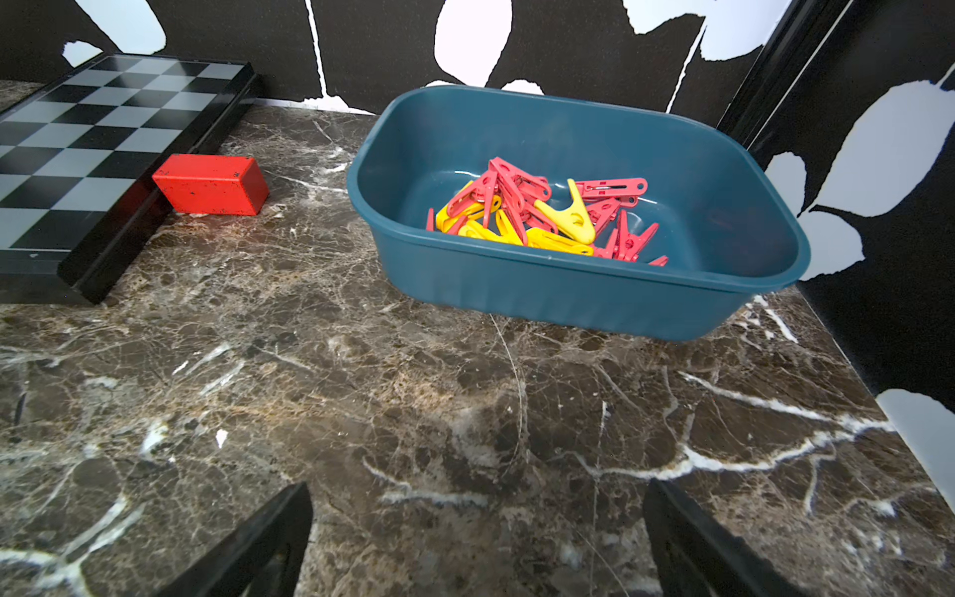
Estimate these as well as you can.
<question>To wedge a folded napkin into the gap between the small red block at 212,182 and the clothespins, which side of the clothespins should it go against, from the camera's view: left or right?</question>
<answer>left</answer>
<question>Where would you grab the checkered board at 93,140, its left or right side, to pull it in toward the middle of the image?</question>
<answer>right</answer>
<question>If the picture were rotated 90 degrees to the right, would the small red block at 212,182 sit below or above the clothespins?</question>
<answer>above</answer>
